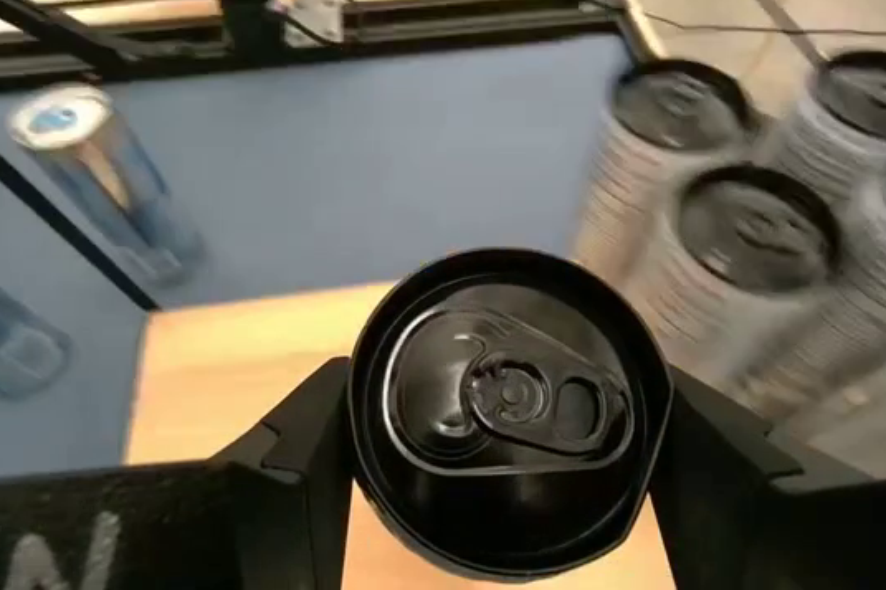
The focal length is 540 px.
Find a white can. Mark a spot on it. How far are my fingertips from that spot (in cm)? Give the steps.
Where the fingertips would meet: pixel (503, 386), depth ~ 10.9 cm
White can: pixel (734, 270), depth ~ 16.5 cm
Ahead = object depth - fingertip depth = 16.5 - 10.9 = 5.6 cm
Right of the fingertips ~ 7.7 cm
Down from the fingertips ~ -2.6 cm
Total distance = sqrt(ahead**2 + right**2 + down**2) = sqrt(5.6**2 + 7.7**2 + (-2.6)**2) = 9.9 cm
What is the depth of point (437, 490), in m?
0.090
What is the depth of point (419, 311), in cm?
10.2
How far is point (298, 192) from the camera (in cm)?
44.1
